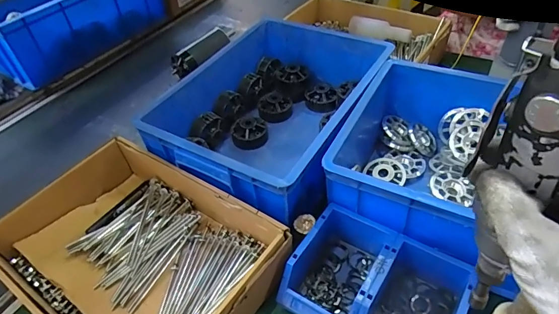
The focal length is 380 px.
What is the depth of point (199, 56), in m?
0.98
